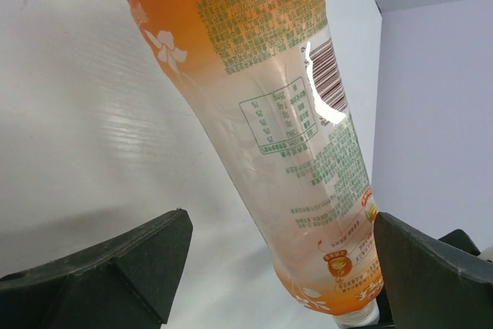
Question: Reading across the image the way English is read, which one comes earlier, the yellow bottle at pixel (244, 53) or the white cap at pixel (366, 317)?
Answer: The yellow bottle

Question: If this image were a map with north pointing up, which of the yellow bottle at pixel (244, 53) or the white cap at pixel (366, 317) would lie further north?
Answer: The yellow bottle

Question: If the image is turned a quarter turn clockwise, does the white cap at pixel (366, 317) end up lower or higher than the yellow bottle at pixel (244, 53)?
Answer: Lower

